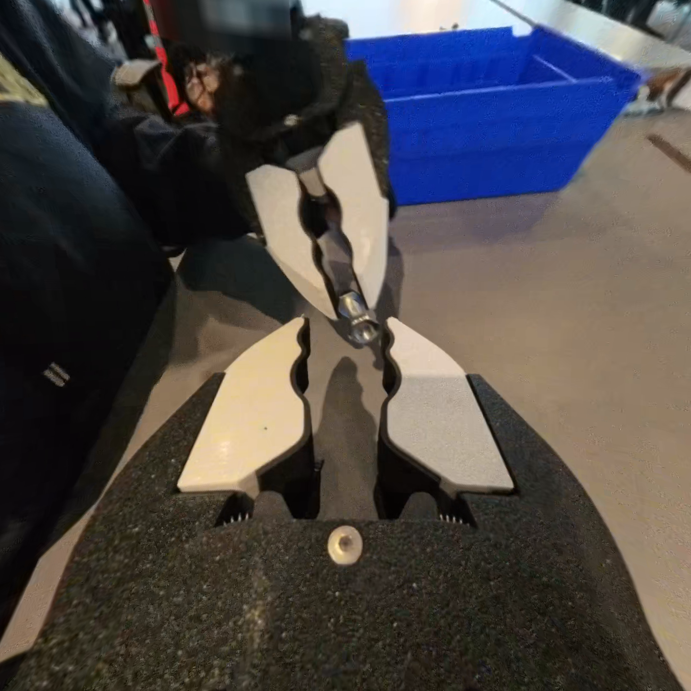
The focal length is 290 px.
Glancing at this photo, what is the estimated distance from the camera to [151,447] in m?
0.069

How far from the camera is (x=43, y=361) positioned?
0.159 m

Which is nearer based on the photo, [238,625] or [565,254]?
[238,625]

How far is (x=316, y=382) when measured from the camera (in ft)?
0.708

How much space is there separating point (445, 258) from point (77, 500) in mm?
335

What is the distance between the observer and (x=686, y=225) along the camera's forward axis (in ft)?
0.959

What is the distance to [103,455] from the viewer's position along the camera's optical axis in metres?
0.193

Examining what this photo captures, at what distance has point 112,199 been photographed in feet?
0.702

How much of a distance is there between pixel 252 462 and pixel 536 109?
0.361m

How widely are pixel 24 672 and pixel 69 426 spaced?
183mm

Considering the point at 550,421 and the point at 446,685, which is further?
the point at 550,421

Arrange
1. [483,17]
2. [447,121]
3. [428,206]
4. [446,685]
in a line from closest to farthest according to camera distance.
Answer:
[446,685], [447,121], [428,206], [483,17]

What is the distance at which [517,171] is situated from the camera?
310mm

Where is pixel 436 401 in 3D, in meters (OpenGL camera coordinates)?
(0.026, -0.016, -0.082)

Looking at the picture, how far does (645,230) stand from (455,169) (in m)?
0.198

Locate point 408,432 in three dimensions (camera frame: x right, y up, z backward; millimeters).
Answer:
(16, -22, -73)

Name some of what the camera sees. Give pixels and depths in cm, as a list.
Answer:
- blue plastic bin (486, 123): 26.5 cm
- nut (364, 329): 14.5 cm
- beige table (542, 299): 24.9 cm

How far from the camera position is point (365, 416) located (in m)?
0.199
